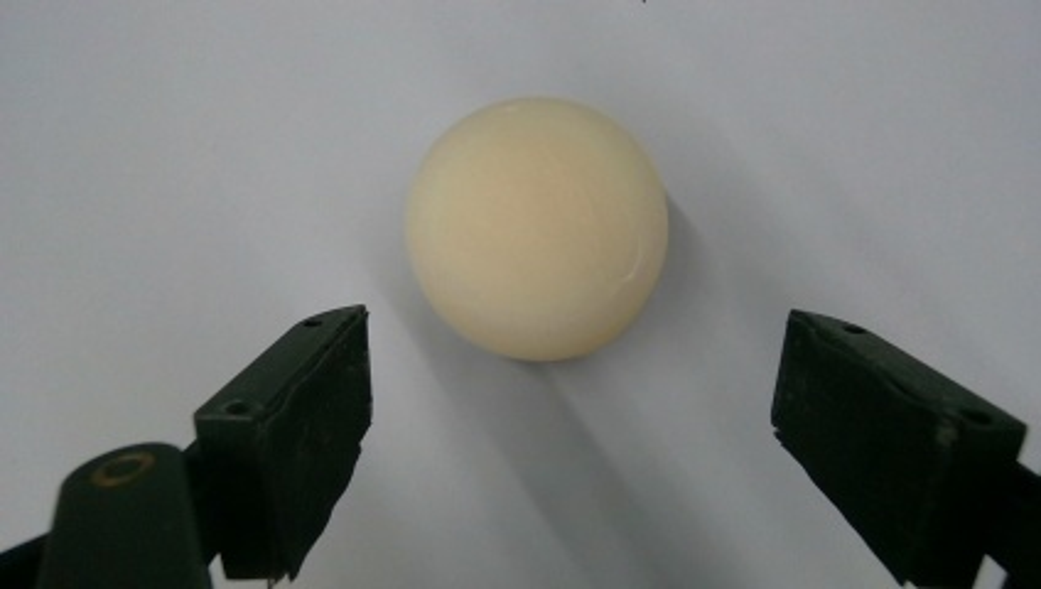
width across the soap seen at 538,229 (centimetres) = 6.3
